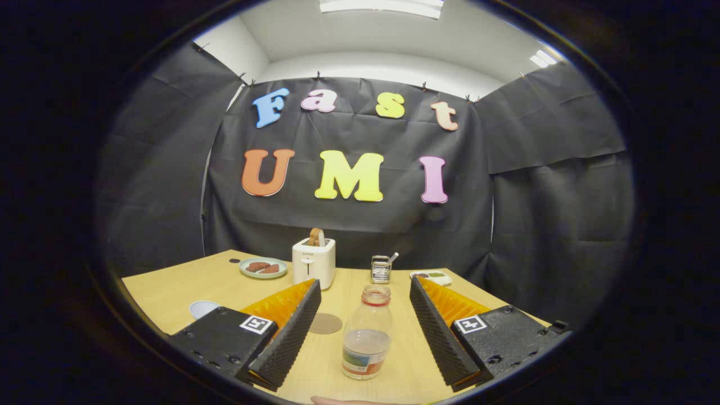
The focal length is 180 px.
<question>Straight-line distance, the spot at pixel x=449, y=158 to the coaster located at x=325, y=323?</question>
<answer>104.6 cm</answer>
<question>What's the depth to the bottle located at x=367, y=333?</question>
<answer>16.8 cm</answer>
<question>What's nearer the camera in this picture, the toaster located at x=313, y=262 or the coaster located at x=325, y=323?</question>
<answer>the coaster</answer>
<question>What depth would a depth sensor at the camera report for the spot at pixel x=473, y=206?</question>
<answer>94.7 cm</answer>
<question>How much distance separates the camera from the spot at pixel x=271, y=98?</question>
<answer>91.8 cm</answer>
